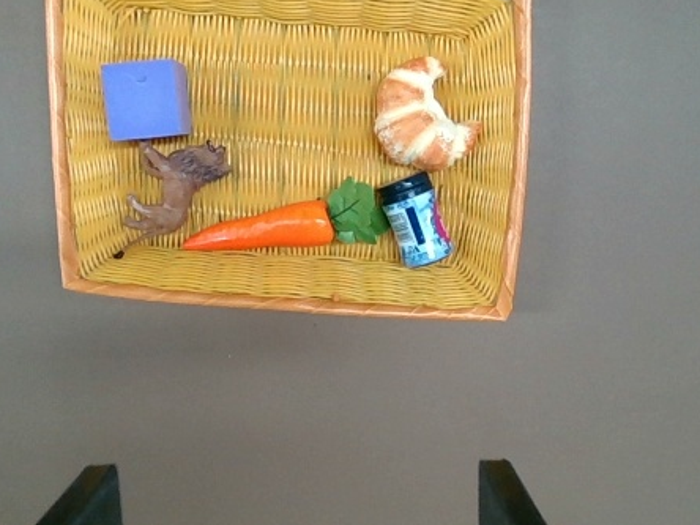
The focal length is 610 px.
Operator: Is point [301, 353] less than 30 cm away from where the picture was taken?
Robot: nope
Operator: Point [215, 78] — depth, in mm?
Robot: 547 mm
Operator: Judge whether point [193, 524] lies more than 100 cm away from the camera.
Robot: nope
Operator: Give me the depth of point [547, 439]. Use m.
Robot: 0.609 m
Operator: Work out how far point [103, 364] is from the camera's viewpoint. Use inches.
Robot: 23.2 in
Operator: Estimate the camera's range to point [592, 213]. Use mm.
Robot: 573 mm
